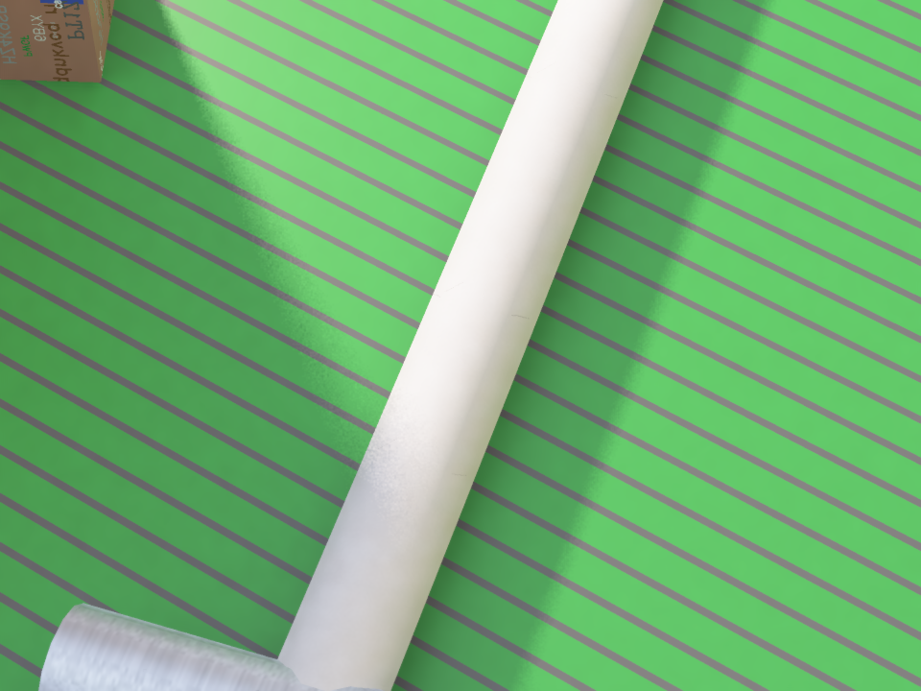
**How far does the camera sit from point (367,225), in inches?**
26.2in

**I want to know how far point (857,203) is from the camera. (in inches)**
26.3in

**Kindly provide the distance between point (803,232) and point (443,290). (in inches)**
3.8in

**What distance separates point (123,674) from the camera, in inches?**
22.1in

